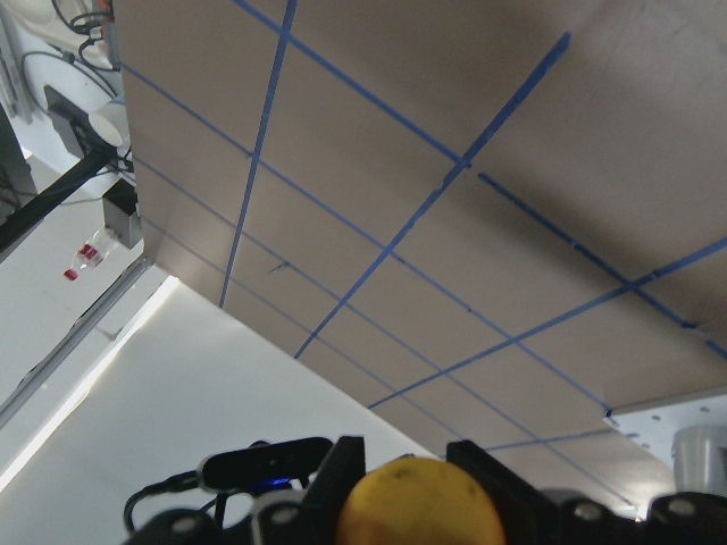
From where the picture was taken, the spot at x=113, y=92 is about 975 mm away.
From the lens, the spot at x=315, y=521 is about 108 mm away.
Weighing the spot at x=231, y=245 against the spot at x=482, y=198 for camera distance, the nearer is the spot at x=482, y=198.
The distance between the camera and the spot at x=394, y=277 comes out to 846 mm.
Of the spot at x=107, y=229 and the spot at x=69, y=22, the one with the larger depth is the spot at x=107, y=229.
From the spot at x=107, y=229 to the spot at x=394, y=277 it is 895 mm.
